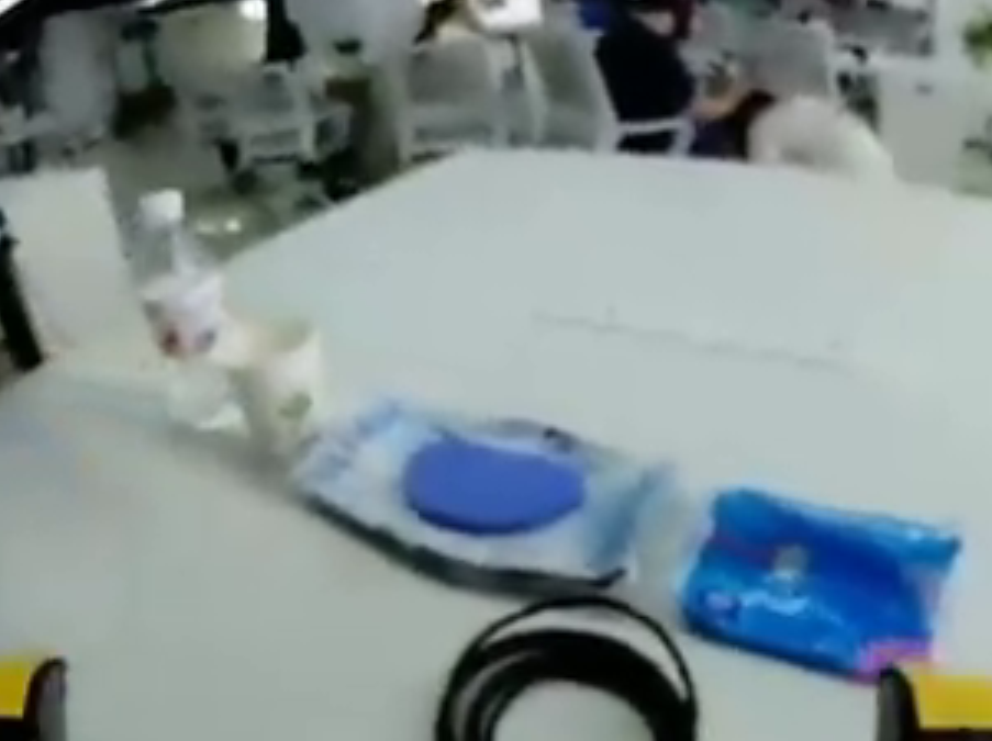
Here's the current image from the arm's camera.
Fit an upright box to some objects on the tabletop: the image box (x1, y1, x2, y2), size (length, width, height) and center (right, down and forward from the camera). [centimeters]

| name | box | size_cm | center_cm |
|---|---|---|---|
| blue wipes package | [679, 491, 962, 678] | [13.1, 6.7, 4.0] | [15.4, 10.1, 29.1] |
| blue wipes package | [293, 398, 666, 596] | [20.0, 12.9, 2.1] | [-1.0, 6.8, 39.5] |

